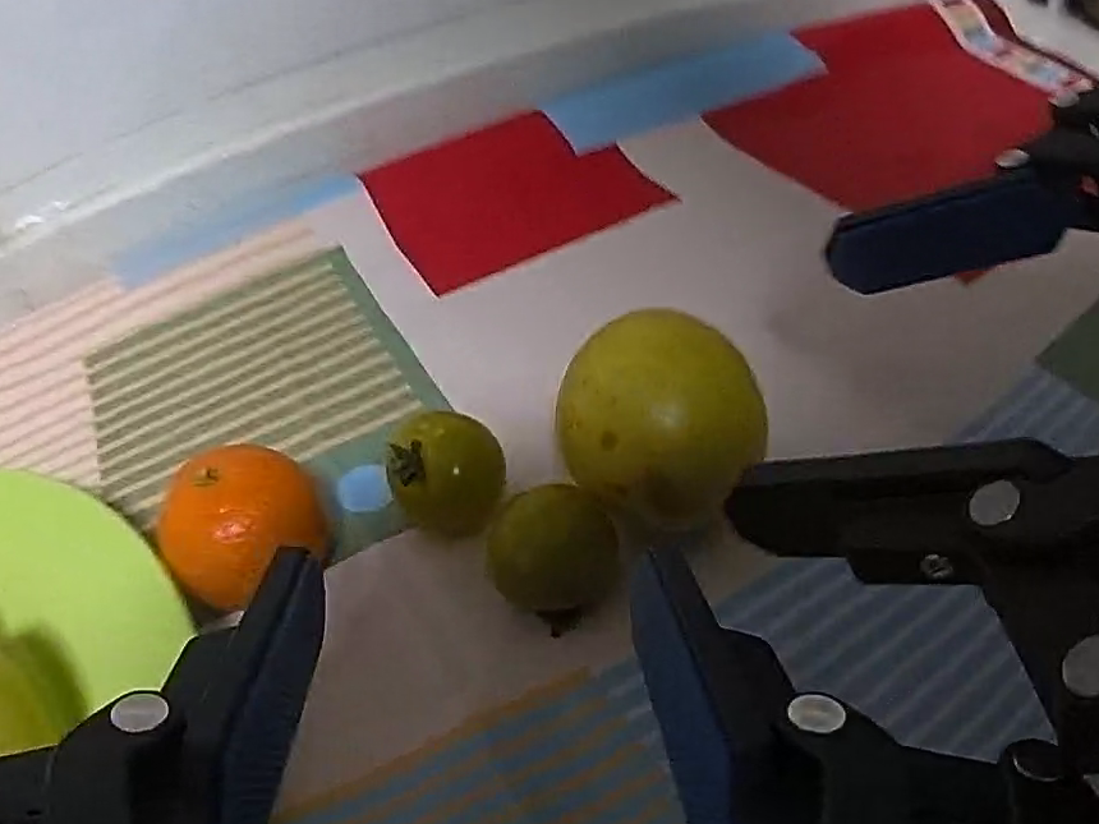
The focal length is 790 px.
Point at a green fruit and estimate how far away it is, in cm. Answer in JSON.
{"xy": [660, 404], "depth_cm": 15.9}
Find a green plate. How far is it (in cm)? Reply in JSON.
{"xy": [63, 578], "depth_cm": 17.8}
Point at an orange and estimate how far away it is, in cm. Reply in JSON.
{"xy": [240, 502], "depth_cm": 17.1}
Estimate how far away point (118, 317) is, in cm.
27.9
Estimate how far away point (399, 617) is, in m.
0.176
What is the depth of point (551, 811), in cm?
13.5
